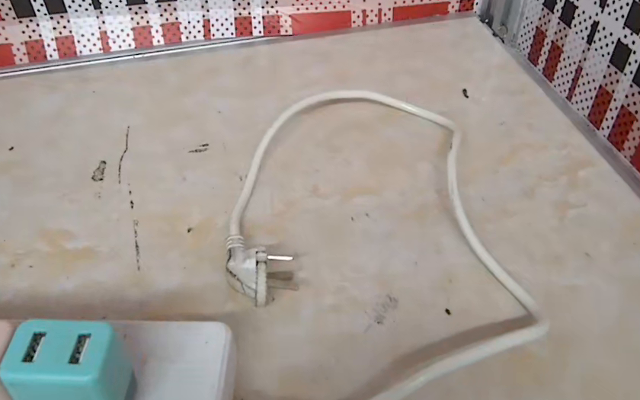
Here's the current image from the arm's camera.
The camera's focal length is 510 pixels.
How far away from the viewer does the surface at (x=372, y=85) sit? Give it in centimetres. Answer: About 46 centimetres from the camera.
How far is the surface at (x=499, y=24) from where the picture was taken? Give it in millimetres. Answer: It's roughly 574 millimetres from the lens.
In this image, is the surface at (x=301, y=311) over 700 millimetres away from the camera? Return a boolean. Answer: false
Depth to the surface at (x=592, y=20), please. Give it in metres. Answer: 0.47 metres from the camera.
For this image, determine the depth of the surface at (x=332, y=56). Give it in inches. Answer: Depth: 19 inches.
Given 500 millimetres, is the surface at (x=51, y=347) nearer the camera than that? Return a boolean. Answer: true
